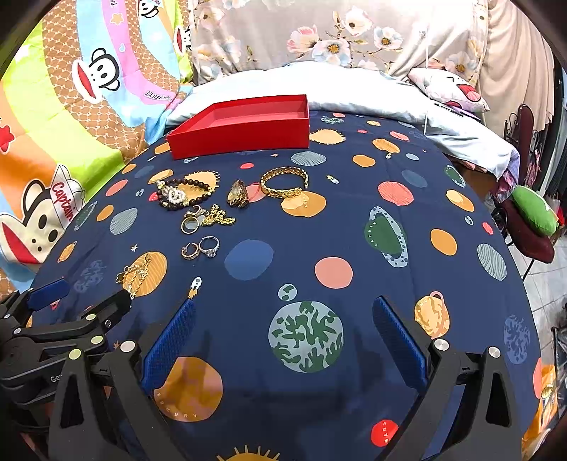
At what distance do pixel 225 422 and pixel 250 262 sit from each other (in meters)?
0.13

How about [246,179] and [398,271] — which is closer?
[398,271]

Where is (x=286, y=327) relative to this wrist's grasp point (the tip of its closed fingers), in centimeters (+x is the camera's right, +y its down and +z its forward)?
(0.0, 2.5, 1.4)

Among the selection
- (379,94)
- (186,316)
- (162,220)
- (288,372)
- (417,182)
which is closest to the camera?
(186,316)

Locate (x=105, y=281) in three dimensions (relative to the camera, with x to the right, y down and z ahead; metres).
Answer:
(-0.189, 0.044, 0.171)

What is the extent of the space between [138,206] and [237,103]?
0.37 metres

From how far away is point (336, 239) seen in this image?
19.4 centimetres

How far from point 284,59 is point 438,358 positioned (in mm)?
1401

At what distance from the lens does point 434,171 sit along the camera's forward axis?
280mm

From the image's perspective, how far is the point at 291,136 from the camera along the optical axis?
1.009 feet

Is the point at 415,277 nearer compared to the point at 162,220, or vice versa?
the point at 415,277

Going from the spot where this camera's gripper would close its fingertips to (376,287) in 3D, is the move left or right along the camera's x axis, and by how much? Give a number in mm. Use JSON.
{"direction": "right", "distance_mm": 71}

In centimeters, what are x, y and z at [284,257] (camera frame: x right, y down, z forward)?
(0.0, 1.5, 18.5)

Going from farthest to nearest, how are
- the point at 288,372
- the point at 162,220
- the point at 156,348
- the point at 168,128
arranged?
1. the point at 168,128
2. the point at 162,220
3. the point at 288,372
4. the point at 156,348

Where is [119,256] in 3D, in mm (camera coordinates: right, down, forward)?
(-185, 19, 195)

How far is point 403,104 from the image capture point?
488mm

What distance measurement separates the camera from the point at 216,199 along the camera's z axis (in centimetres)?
24.8

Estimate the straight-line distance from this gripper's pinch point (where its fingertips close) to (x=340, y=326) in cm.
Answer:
4.6

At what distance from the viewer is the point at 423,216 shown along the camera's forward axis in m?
0.21

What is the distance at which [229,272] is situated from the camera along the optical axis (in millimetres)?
177

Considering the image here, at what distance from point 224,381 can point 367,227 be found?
0.588 ft

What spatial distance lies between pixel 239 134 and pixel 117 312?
0.29m

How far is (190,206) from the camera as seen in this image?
0.797 ft

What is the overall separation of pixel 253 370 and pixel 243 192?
0.598 ft

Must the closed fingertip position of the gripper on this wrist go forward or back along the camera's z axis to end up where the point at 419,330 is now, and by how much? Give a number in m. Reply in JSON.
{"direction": "back", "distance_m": 0.054}

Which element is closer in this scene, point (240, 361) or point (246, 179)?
point (240, 361)

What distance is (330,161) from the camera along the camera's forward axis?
0.29 metres
